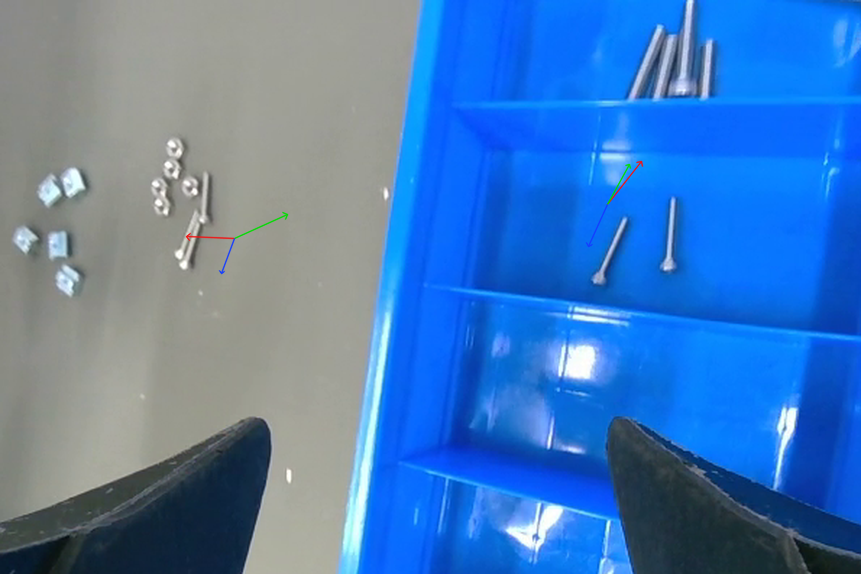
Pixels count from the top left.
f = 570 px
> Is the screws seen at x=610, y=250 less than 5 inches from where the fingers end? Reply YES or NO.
NO
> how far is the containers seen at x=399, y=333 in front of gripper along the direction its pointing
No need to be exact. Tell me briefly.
Around 3 inches forward.
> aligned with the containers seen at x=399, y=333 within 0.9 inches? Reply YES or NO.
NO
